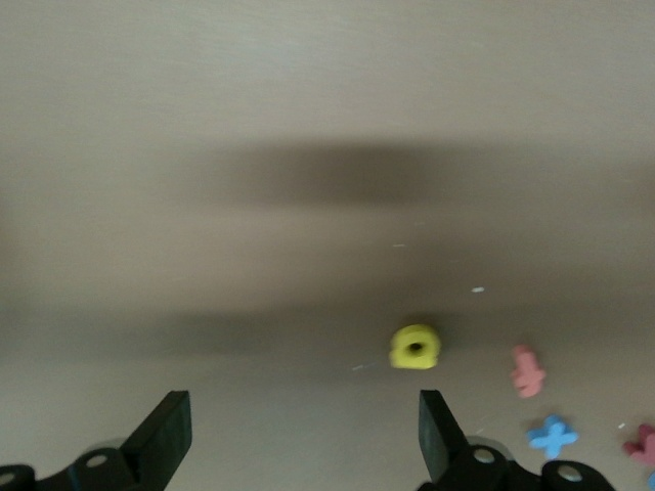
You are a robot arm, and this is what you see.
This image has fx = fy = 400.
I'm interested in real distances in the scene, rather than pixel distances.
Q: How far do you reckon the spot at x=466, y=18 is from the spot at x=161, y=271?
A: 19.5 centimeters
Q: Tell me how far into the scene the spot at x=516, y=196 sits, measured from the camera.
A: 20.5 centimeters
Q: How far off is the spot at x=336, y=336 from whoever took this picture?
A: 23.1 centimeters
